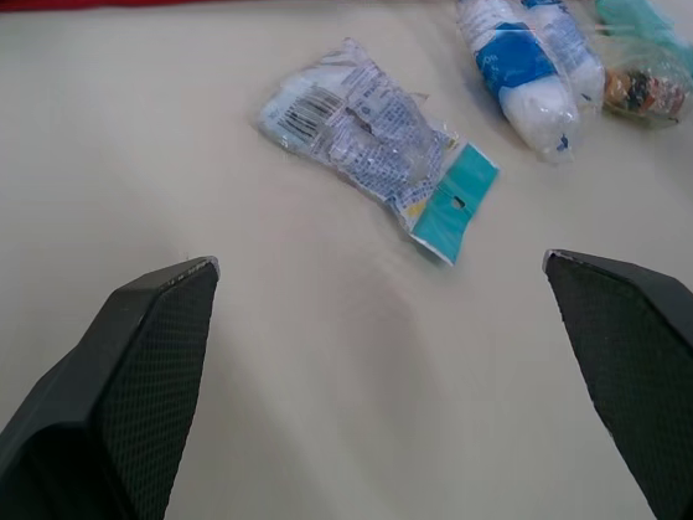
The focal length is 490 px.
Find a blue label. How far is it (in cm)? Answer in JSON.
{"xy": [512, 61], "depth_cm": 22.9}
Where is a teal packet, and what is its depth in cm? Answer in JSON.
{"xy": [625, 10], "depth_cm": 36.0}
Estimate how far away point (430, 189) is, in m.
0.194
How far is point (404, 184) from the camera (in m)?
0.190
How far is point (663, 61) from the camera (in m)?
0.309
